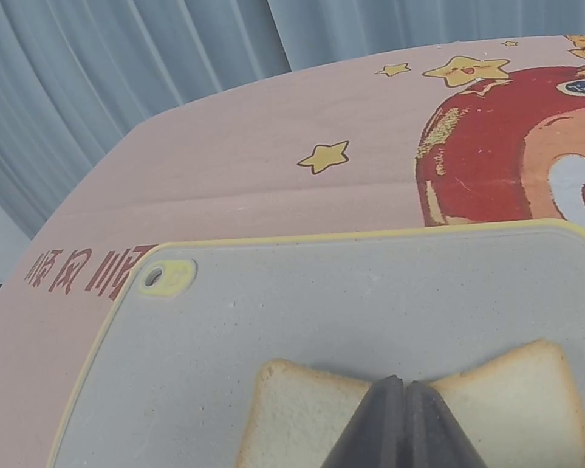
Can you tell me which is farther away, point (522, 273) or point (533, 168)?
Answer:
point (533, 168)
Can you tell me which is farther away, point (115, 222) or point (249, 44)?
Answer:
point (249, 44)
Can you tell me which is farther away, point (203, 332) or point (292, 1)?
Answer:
point (292, 1)
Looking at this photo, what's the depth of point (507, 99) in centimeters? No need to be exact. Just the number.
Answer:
18
